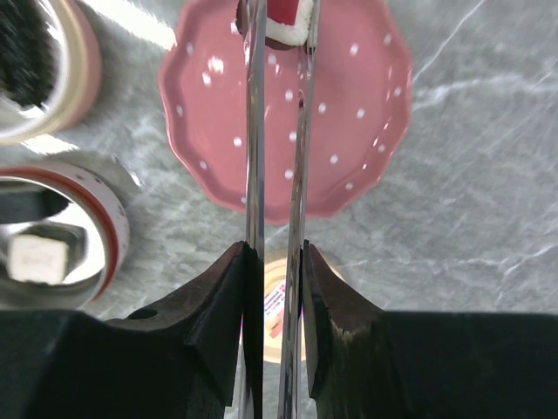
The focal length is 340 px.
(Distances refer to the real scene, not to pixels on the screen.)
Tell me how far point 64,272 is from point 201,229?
0.111m

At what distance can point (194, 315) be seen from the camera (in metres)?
0.074

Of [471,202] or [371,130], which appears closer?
[371,130]

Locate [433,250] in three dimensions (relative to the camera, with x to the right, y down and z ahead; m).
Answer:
(0.153, 0.044, 0.353)

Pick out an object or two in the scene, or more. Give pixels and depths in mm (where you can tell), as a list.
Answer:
- steel container (114, 227): 251 mm
- cream lid (281, 302)
- pink white-dotted plate (349, 131): 291 mm

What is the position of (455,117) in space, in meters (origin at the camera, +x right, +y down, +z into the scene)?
(0.156, -0.083, 0.314)

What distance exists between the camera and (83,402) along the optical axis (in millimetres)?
36

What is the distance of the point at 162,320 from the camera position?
6.9cm

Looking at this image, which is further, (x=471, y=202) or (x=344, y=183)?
(x=471, y=202)

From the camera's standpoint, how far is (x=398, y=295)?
362mm

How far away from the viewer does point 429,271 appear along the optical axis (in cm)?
36.0

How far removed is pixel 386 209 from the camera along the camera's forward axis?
12.97 inches

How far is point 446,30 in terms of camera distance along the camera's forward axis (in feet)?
0.949

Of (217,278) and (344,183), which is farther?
(344,183)

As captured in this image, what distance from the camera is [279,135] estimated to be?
11.13 inches

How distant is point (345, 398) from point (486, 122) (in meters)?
0.341

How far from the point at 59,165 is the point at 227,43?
0.502 ft

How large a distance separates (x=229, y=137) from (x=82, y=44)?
0.114 m
